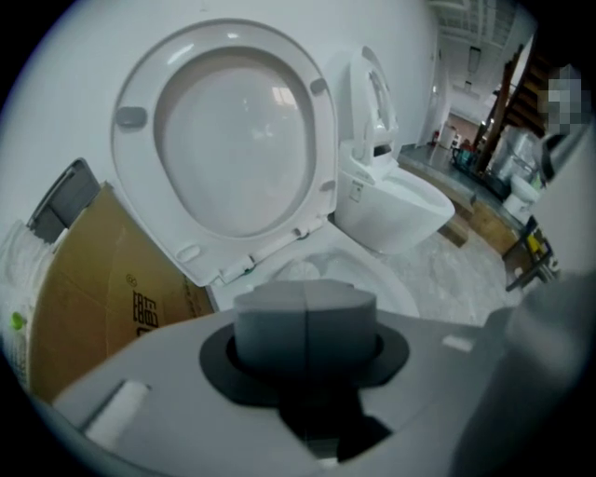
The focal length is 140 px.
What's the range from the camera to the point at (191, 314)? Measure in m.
The camera is 0.383 m from the point at (191, 314).
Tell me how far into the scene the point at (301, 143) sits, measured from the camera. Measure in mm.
Around 228 mm.
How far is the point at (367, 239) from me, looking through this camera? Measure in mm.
Looks like 769 mm.
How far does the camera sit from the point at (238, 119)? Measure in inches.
Looks like 6.1 in.
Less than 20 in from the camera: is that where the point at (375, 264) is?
Yes.
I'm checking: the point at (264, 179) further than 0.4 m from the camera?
No.
